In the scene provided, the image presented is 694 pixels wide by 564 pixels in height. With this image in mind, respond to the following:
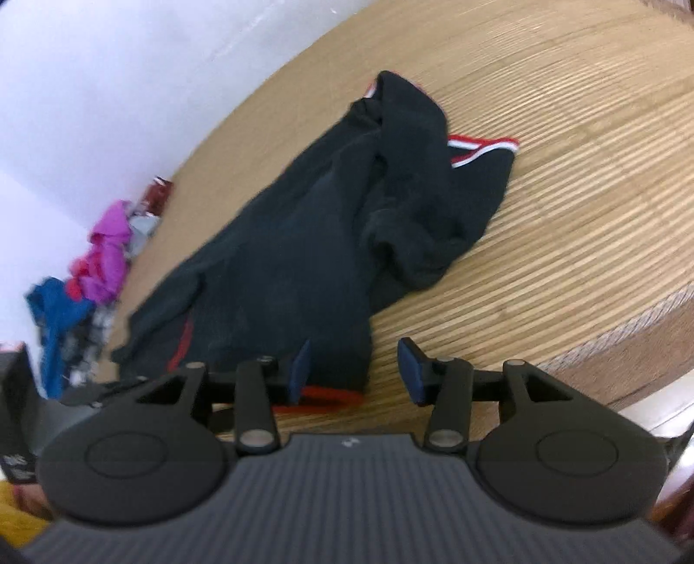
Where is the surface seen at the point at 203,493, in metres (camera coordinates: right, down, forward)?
(-0.024, 0.033, 0.040)

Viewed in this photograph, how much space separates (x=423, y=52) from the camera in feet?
1.005

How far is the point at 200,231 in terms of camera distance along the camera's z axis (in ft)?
1.559

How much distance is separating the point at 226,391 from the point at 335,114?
356 mm

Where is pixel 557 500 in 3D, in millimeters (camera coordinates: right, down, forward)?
(33, 35, 36)

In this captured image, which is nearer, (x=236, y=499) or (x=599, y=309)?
(x=236, y=499)

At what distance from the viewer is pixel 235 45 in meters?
0.641

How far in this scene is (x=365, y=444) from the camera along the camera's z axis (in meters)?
0.060

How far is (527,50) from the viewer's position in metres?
0.198

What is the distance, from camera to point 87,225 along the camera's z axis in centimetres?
100.9

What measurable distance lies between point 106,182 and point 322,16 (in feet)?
3.043

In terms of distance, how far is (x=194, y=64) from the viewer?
0.657 metres

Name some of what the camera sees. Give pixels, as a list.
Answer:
- striped collar (481,148)

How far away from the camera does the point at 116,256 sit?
0.782m

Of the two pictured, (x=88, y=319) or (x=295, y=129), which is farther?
(x=88, y=319)

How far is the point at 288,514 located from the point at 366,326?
0.459 ft

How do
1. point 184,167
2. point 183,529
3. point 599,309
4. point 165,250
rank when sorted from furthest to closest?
point 184,167, point 165,250, point 599,309, point 183,529

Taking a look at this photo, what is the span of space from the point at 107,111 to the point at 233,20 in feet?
1.622
